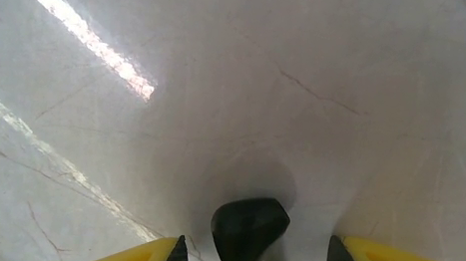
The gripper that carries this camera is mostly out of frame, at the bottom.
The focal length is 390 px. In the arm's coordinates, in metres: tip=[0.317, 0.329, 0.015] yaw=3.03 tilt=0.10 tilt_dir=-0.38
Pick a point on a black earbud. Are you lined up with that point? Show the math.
Black earbud: at (246, 225)
Spot straight below the gripper: (258, 257)
Offset right in the picture ≈ -0.002 m
Offset up in the picture ≈ 0.015 m
Picture right, in the arm's axes = (cos(yaw), sin(yaw)) = (cos(3.03), sin(3.03)) = (-0.994, 0.111)
Picture up, in the arm's axes = (-sin(yaw), cos(yaw)) = (-0.111, -0.994)
Move = offset right × picture right + offset up × picture up = -0.002 × (-0.994, 0.111) + 0.015 × (-0.111, -0.994) = (0.000, -0.015) m
Target = tip + move = (0.317, 0.329) + (0.000, -0.015) = (0.317, 0.314) m
Distance to move = √(0.000² + (-0.015)²) = 0.015 m
Lined up (within 0.02 m)? 0.015 < 0.02, so yes
